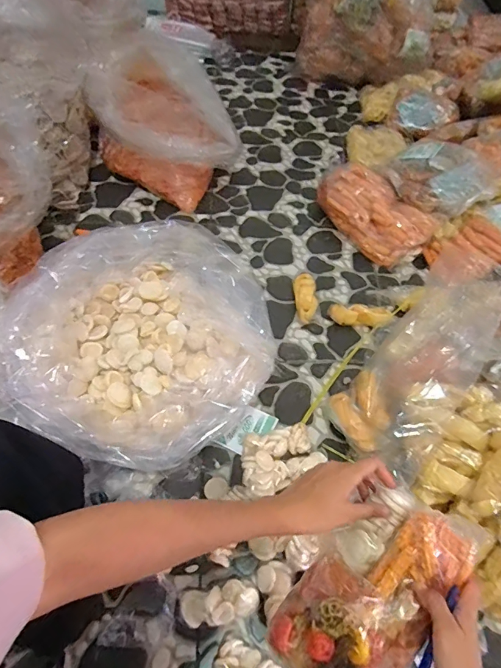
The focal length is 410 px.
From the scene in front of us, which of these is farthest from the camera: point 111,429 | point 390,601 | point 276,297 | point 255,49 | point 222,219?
point 255,49

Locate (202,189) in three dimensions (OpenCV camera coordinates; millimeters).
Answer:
(-120, -359, 1006)

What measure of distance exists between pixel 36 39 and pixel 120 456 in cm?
84.7

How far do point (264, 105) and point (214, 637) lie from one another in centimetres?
134.9

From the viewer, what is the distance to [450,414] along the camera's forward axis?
621 millimetres

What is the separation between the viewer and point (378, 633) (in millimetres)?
375

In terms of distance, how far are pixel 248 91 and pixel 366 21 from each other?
0.382 meters

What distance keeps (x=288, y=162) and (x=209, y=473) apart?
87.1 centimetres

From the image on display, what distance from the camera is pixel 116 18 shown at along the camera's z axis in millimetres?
1019

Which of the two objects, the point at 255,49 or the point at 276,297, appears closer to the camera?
the point at 276,297

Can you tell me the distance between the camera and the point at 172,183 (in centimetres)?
99.4

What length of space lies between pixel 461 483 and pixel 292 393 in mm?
313

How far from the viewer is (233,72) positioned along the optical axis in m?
1.362

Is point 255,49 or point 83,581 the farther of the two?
point 255,49

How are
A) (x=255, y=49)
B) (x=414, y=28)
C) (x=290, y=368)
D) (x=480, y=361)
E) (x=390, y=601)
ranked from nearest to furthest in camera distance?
(x=390, y=601) < (x=480, y=361) < (x=290, y=368) < (x=414, y=28) < (x=255, y=49)

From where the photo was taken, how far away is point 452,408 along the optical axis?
0.623 m

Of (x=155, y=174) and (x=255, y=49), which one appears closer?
(x=155, y=174)

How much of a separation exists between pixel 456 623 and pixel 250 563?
338 millimetres

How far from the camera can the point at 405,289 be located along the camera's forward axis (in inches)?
34.37

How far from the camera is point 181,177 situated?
3.237 ft

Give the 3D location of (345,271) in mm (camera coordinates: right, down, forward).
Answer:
(221, -146, 946)

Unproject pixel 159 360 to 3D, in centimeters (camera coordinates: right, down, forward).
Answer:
(-14.1, 4.1, 63.1)

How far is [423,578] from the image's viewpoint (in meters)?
0.387
